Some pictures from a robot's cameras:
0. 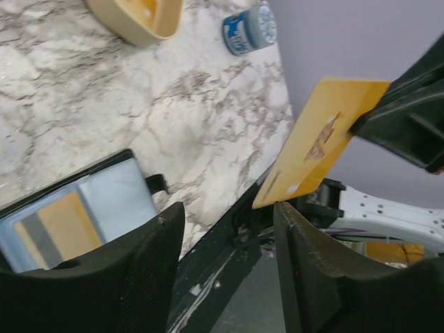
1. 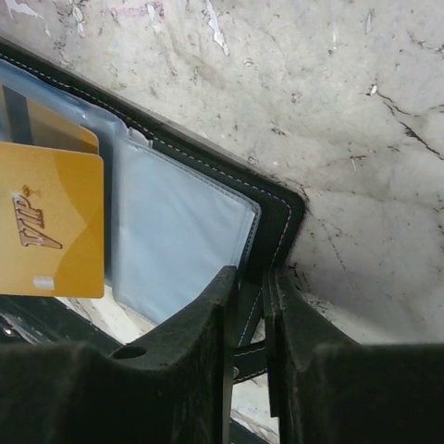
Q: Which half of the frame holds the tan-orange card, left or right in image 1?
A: Left
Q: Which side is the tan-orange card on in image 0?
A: Right
